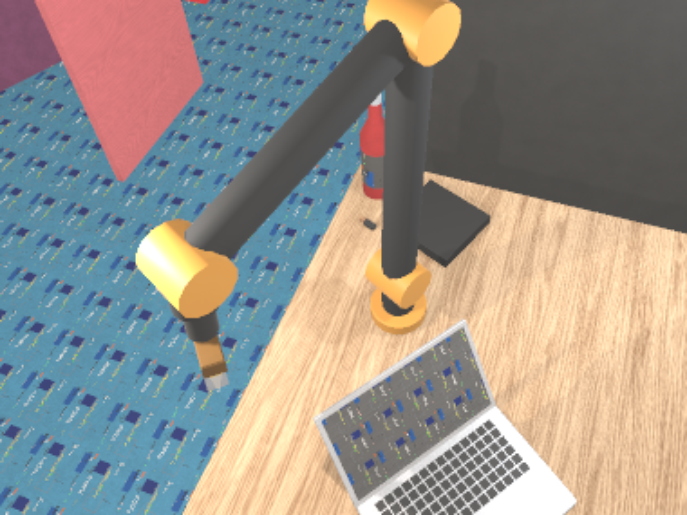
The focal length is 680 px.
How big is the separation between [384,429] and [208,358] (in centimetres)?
39.2

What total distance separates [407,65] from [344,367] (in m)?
0.688

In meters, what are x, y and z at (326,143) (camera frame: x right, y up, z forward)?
(-0.022, 0.150, 0.891)

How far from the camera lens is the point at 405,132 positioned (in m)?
1.025

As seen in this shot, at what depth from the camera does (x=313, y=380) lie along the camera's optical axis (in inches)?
54.95

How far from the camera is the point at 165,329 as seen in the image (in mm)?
2554

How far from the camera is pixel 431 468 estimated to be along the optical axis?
4.150 feet

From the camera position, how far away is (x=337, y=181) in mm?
2928

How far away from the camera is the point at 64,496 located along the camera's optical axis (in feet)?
7.315

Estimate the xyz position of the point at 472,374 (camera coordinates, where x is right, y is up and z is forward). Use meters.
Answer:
(0.240, -0.216, 1.284)

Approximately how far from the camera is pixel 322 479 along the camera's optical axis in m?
1.281

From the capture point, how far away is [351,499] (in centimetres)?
123.5

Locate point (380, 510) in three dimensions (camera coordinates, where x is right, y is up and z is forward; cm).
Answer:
(6.6, -43.5, 123.0)

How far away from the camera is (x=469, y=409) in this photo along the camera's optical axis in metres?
1.298
